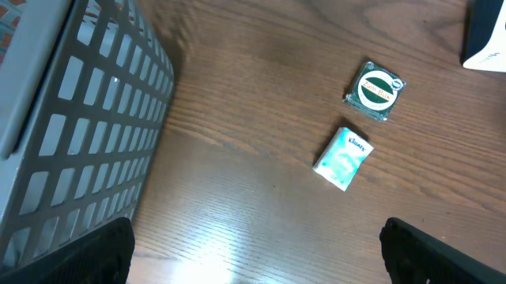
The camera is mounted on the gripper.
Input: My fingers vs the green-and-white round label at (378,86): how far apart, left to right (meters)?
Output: 0.172 right
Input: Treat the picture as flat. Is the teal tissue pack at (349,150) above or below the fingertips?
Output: above
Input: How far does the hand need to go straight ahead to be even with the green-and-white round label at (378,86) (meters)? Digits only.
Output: 0.286
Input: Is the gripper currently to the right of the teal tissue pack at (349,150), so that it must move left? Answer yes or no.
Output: no
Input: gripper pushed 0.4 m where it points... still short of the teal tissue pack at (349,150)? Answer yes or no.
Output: no
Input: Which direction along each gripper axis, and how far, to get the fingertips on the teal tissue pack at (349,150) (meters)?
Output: 0.127 right, then 0.090 down, then 0.237 forward
